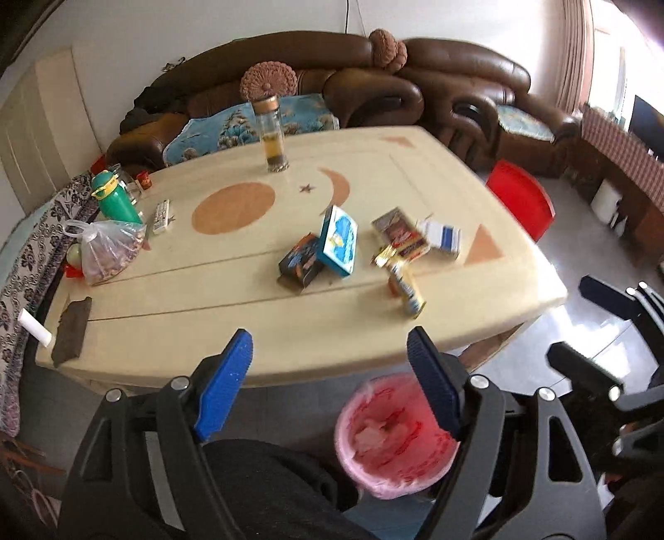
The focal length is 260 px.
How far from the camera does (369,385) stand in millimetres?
457

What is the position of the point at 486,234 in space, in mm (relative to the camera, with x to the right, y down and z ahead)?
(309, -67, 444)

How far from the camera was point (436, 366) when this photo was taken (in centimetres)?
8.5

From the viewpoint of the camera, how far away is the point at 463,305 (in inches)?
13.72

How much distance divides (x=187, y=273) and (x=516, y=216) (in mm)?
856

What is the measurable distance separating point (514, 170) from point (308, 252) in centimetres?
68.8

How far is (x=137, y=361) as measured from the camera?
0.310 m

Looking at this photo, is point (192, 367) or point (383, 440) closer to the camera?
point (192, 367)

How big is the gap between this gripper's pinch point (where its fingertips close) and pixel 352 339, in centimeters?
21.2

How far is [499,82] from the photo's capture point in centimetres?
137.0

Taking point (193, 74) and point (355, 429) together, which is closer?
point (355, 429)

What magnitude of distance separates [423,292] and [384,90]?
1108 millimetres

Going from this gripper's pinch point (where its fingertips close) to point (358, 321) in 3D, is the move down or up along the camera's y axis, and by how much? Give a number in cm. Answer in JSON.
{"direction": "down", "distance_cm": 4.0}

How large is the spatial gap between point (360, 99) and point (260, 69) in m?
0.723

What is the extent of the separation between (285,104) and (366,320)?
4.352ft

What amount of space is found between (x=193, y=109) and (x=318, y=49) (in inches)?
37.02

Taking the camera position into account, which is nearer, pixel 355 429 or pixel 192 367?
pixel 192 367

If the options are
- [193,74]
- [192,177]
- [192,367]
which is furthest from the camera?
[193,74]

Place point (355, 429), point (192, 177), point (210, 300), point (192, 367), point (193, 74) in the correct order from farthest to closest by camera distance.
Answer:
point (193, 74) → point (192, 177) → point (355, 429) → point (210, 300) → point (192, 367)

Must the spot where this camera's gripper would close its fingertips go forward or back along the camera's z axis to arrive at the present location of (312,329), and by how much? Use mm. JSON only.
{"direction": "forward", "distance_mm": 213}

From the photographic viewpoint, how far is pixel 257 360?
317 millimetres

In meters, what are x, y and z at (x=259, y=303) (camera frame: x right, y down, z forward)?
(-0.110, 0.054, 0.375)

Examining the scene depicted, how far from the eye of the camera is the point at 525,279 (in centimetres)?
36.7

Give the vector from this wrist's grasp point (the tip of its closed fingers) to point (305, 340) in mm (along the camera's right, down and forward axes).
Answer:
(-36, 63, 204)

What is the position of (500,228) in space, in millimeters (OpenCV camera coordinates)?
(356, -82, 452)

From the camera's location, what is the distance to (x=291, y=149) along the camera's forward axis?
723 millimetres

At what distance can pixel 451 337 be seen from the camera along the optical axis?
0.322 meters
